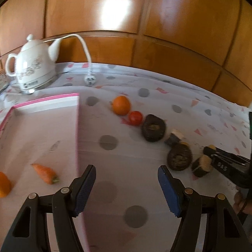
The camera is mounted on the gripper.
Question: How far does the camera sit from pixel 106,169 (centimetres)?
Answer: 15.7 centimetres.

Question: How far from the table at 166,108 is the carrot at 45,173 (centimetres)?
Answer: 29.3 centimetres.

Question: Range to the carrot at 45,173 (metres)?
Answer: 0.116 metres.

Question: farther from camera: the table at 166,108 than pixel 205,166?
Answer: Yes.

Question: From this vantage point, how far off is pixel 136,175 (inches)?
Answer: 6.2 inches.

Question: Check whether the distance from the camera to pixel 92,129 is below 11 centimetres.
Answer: No.

